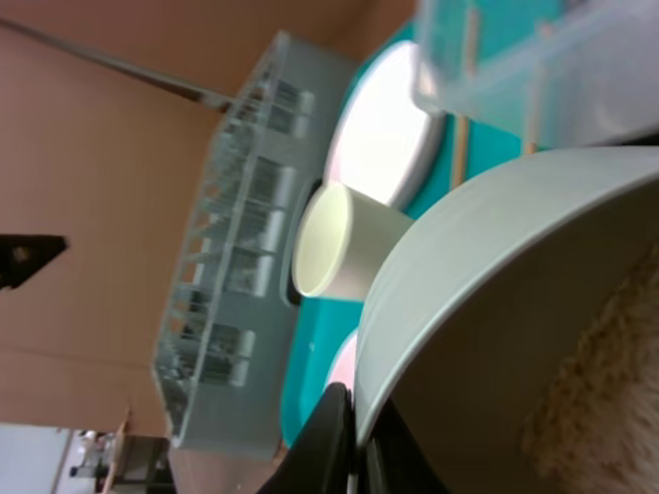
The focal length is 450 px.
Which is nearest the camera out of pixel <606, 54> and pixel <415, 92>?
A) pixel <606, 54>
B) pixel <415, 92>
A) pixel <606, 54>
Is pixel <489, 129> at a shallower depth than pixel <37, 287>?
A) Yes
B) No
A) Yes
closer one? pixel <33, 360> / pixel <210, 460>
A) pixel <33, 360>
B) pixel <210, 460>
B) pixel <210, 460>
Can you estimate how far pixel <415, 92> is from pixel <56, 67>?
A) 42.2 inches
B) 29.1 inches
A) 42.2 inches
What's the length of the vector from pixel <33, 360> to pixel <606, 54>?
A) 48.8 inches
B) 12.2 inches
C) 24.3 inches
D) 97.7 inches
A) 48.8 inches
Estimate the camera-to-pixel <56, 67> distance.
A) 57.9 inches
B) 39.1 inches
B) 39.1 inches
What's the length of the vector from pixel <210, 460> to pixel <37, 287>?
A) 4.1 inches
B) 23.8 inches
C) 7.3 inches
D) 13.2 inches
B) 23.8 inches
